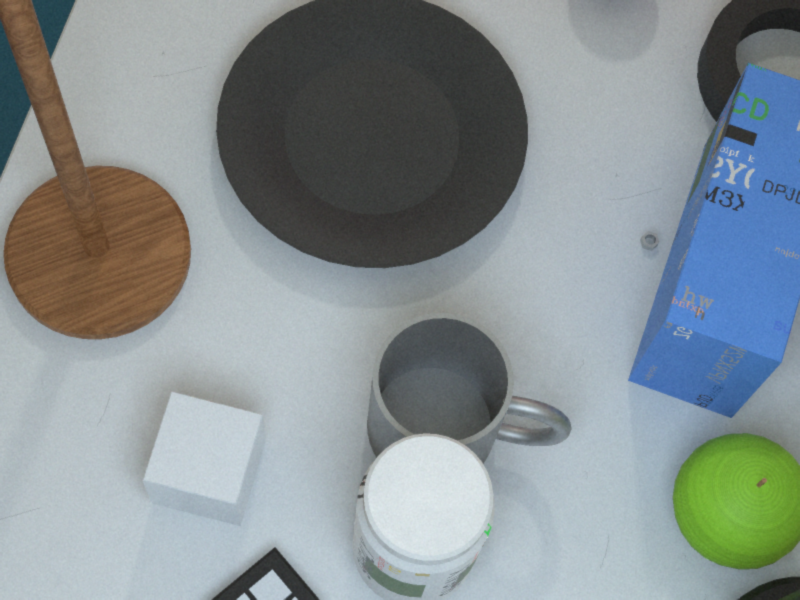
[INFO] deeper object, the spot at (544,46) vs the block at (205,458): spot at (544,46)
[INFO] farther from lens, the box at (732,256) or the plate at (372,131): plate
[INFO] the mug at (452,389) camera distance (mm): 837
